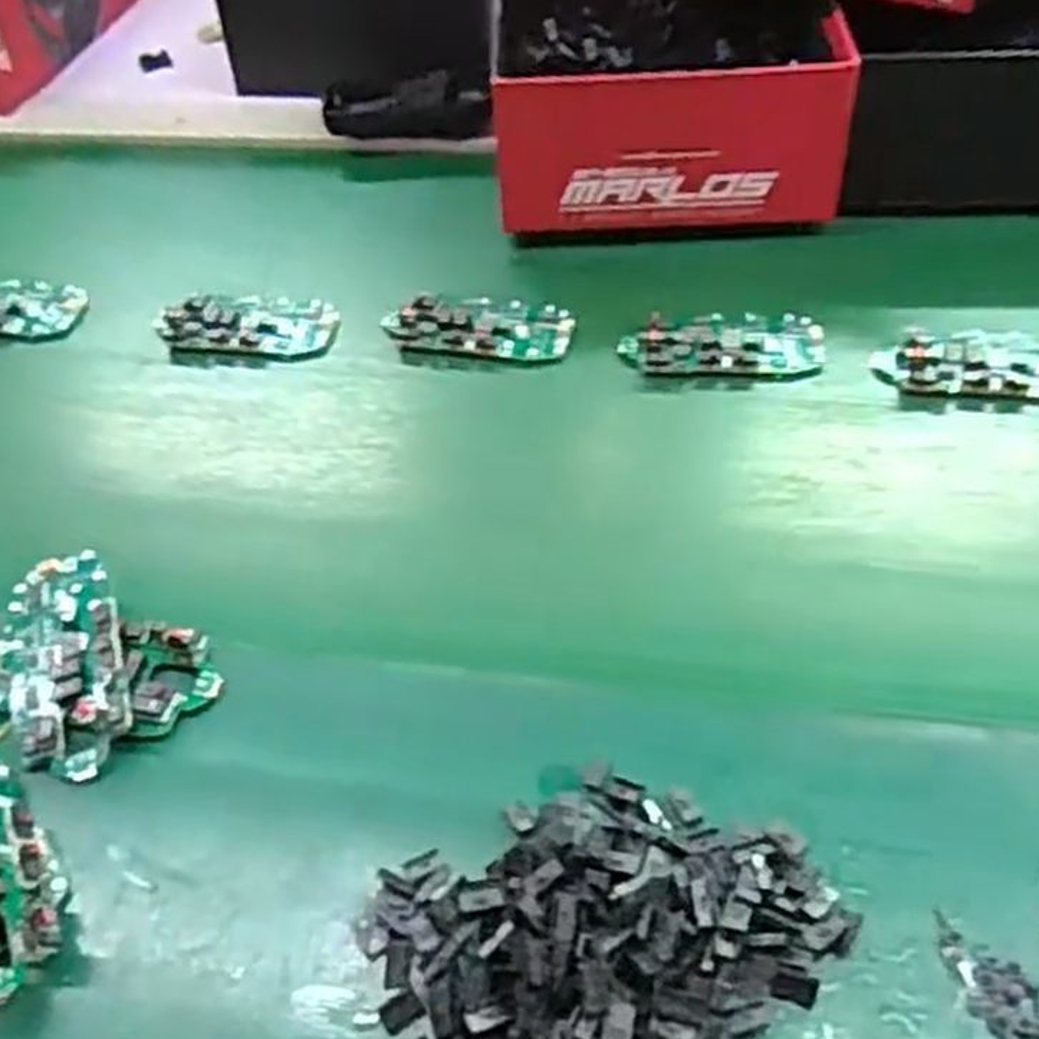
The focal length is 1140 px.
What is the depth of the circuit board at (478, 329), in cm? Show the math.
Edges: (382, 318), (573, 340)
True size ≈ 10.1 cm
Apparent size = √((573 − 382)² + (340 − 318)²) = 192 px
Distance from the camera = focal length × true size / apparent size = 1140 × 10.1 / 192 = 60.0 cm
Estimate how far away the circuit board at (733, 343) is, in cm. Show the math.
Edges: (615, 348), (825, 348)
True size ≈ 10.6 cm
Apparent size = 825 − 615 = 210 px
Distance from the camera = focal length × true size / apparent size = 1140 × 10.6 / 210 = 57.5 cm
